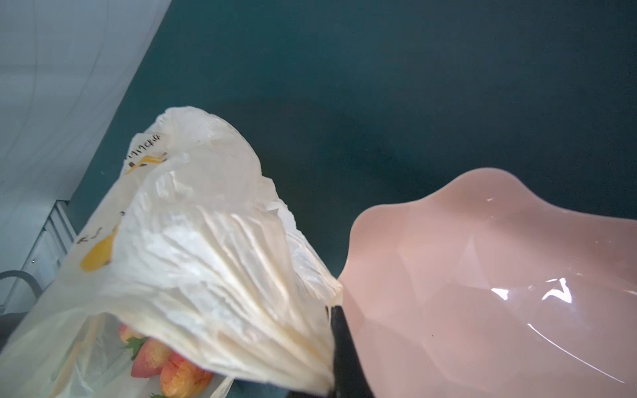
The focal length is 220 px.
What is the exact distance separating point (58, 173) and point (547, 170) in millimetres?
852

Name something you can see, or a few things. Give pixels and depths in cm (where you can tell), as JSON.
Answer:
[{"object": "empty wavy pink dish", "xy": [483, 275], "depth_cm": 19.8}, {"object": "bag", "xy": [206, 241]}]

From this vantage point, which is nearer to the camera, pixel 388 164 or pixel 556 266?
pixel 556 266

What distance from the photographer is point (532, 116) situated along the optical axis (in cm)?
21.4

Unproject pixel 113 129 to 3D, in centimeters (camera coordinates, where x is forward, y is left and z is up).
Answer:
(49.7, 45.9, 13.9)

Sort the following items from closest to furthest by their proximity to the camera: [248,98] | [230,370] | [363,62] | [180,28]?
1. [230,370]
2. [363,62]
3. [248,98]
4. [180,28]

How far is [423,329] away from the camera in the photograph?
20.8cm

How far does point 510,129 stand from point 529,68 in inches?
2.44

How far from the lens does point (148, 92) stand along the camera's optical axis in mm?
467

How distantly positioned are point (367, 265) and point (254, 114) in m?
0.267

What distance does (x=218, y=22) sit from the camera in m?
0.417

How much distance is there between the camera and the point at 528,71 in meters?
0.221

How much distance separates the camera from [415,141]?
251 mm

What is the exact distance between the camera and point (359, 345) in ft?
0.660

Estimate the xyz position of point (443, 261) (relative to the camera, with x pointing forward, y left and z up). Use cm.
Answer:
(21.0, -11.7, -5.7)

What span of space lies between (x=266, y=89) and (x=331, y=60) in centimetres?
10.7

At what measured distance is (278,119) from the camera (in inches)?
12.90

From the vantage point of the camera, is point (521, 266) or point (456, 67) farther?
point (456, 67)
